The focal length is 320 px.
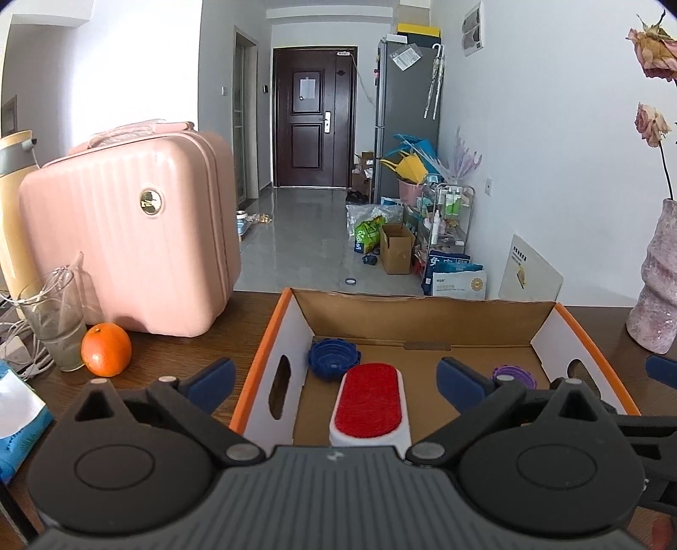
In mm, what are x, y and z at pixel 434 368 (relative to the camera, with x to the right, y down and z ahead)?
(107, 94, 326)

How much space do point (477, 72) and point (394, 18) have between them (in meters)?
2.437

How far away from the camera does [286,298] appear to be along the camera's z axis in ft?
1.029

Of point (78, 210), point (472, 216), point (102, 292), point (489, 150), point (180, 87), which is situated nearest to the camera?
point (78, 210)

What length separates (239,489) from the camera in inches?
1.82

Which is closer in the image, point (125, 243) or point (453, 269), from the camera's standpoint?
point (125, 243)

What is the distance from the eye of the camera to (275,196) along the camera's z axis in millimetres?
3962

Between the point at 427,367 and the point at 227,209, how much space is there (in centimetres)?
29.4

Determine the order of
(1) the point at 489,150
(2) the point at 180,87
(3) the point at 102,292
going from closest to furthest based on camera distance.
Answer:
(3) the point at 102,292
(1) the point at 489,150
(2) the point at 180,87

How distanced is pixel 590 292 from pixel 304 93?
4219 millimetres

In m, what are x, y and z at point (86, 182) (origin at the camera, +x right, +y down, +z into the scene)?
(-0.259, -0.103, 0.241)

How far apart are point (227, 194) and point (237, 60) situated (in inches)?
135.72

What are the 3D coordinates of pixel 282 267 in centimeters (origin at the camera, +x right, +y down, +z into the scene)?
(-39.6, -10.6, 227.0)

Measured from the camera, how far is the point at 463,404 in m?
0.108

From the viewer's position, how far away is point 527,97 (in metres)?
1.019

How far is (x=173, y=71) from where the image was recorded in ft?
6.082

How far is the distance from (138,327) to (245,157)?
360.1 cm

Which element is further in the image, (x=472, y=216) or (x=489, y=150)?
(x=472, y=216)

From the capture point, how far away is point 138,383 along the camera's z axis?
0.280 metres

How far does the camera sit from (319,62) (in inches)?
140.54

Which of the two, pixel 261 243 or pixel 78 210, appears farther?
pixel 261 243

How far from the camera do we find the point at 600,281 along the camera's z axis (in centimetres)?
68.9

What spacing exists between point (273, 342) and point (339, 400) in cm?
7.6
